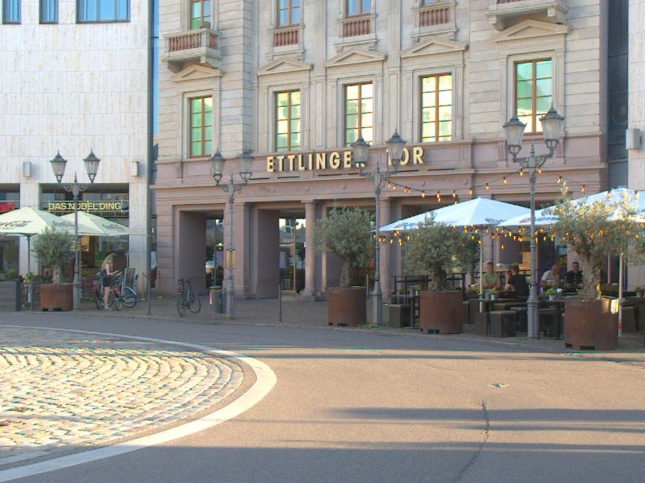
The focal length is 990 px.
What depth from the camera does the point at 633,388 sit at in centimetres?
1178

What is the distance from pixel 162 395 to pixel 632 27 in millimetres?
22297

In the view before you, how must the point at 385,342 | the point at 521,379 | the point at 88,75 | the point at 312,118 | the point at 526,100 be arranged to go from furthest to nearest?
the point at 88,75 > the point at 312,118 > the point at 526,100 > the point at 385,342 > the point at 521,379

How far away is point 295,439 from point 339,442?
1.18ft

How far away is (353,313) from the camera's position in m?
24.4

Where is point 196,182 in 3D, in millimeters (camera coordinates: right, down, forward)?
(-4665, -2078, 36593)

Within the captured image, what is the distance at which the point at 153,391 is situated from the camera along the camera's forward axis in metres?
10.8

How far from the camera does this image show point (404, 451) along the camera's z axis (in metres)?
7.76

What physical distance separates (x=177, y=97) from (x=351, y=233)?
1500cm

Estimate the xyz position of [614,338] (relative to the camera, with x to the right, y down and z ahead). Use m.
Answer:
(5.46, 1.74, 18.79)

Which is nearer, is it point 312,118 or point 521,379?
point 521,379

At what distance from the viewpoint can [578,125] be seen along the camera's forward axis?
29225 mm

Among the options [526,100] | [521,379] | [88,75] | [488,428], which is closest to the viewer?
[488,428]

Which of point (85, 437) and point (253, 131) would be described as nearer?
point (85, 437)

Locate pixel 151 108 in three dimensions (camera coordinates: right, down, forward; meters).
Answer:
(-6.70, -4.96, 38.67)

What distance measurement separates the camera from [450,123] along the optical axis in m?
32.7

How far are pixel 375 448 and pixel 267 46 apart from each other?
29316mm

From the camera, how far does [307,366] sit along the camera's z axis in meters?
13.7

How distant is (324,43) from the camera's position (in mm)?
34478

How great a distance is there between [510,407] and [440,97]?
23674 mm

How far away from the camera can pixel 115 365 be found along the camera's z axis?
524 inches

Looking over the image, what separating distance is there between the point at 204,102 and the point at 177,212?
4.06m
